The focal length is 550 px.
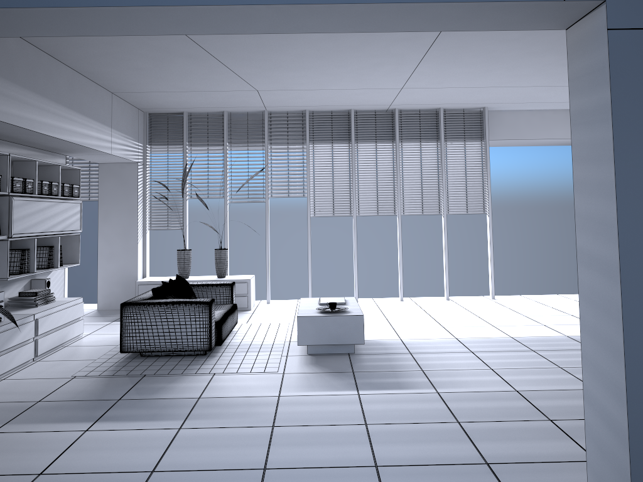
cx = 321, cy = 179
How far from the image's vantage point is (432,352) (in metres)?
5.43

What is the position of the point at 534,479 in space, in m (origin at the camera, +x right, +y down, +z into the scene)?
(1.09, 1.53, 2.82)

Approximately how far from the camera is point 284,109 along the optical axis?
8808 millimetres

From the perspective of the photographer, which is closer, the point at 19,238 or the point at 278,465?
the point at 278,465

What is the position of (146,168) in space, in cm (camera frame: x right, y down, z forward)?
(-277, -17, 875)

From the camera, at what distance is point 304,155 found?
29.3 ft

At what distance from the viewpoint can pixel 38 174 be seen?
657 cm

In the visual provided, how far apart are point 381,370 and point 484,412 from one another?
1.22 m

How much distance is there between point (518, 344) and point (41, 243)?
5.47 metres

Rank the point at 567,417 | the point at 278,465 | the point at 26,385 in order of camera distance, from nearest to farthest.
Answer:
the point at 278,465, the point at 567,417, the point at 26,385

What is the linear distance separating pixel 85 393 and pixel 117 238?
4.32m

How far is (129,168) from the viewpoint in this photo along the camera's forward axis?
27.8 feet

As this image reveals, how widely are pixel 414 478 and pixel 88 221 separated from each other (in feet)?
53.0

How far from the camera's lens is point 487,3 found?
2.28 m

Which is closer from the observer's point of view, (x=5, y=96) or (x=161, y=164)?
(x=5, y=96)

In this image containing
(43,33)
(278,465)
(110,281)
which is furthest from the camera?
(110,281)

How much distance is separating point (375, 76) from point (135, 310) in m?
3.82

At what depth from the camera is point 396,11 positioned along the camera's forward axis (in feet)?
7.72

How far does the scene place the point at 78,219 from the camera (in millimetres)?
7035

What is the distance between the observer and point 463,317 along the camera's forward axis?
724cm

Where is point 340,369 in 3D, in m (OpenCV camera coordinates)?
(0.16, 1.68, 4.90)

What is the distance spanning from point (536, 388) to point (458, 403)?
0.74 m
